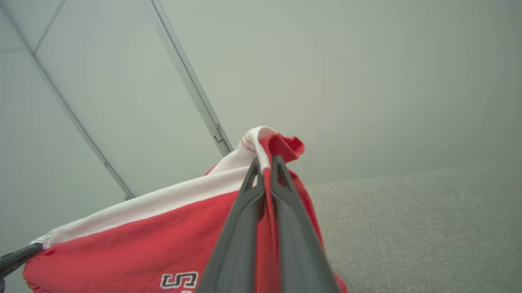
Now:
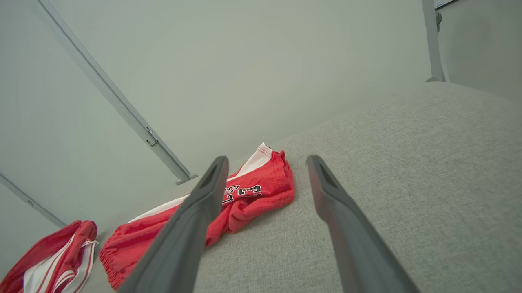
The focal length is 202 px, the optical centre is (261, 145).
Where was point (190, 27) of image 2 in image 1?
[284, 32]
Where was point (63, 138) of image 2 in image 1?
[143, 117]
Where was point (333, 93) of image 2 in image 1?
[436, 132]
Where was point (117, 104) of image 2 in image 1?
[195, 97]
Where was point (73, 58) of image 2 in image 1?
[166, 48]
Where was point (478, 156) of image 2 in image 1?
out of view
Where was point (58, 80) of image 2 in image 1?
[149, 65]
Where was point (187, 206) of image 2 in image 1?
on the gripper
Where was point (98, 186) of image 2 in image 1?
[162, 165]
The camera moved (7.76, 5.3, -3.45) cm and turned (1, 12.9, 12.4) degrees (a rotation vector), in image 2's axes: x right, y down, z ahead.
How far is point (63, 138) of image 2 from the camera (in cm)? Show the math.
In image 1: (143, 117)
Lens distortion: too large to triangulate
Estimated depth ≈ 77.3 cm
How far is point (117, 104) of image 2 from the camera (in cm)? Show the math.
In image 1: (195, 97)
Lens distortion: small
Corrected for the turn = (195, 97) rotated by (-1, -12.9, -12.4) degrees = (130, 118)
Shift in y = 118 - 104 = 14 px
Pixels from centre = 118 - 145 = -27 px
Depth = (focal length * move down - pixels from centre * move ahead) / shift = (202 * 5.3 - (-27) * (-3.45)) / 14 = (1070.6 - 93.15) / 14 = 977.45 / 14 = 69.8 cm
